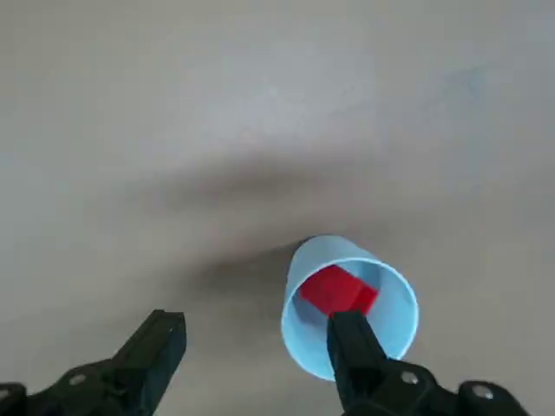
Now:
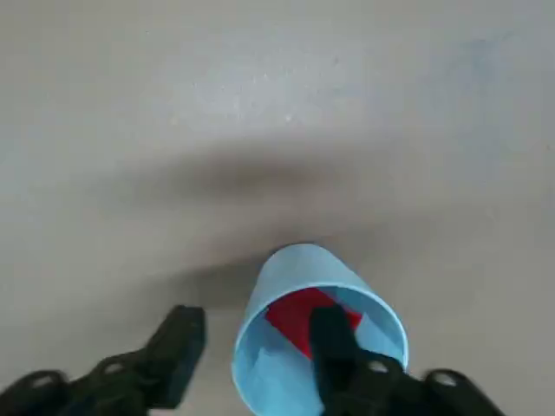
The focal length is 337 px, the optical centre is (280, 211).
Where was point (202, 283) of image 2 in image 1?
[243, 269]
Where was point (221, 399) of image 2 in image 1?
[256, 370]
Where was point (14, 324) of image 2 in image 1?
[86, 304]
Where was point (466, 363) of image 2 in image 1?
[466, 339]
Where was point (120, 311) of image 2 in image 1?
[174, 293]
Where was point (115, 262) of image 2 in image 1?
[171, 251]
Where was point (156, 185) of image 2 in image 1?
[207, 187]
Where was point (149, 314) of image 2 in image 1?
[198, 295]
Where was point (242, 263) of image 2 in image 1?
[276, 252]
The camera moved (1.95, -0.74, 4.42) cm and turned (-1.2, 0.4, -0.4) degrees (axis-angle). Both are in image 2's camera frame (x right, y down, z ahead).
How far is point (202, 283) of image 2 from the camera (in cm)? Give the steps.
In image 1: (243, 269)
Lens distortion: small
Corrected for the turn = (243, 269) rotated by (1.2, -0.4, 0.4) degrees = (240, 262)
Parallax in x = 240 - 202 = 38 px
Pixels from centre = 240 - 280 = -40 px
Depth = (focal length * move right - pixels from centre * move ahead) / parallax = (337 * 1.95 - (-40) * 4.42) / 38 = (657.15 - (-176.8)) / 38 = 833.95 / 38 = 21.9 cm
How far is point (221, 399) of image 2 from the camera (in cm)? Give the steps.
In image 1: (256, 370)
Lens distortion: small
Corrected for the turn = (256, 370) rotated by (1.2, -0.4, 0.4) degrees = (253, 361)
Parallax in y = 361 - 399 = -38 px
Pixels from centre = 361 - 211 = 150 px
Depth = (focal length * move down - pixels from centre * move ahead) / parallax = (337 * (-0.74) - 150 * 4.42) / (-38) = (-249.38 - 663) / (-38) = -912.38 / (-38) = 24.0 cm
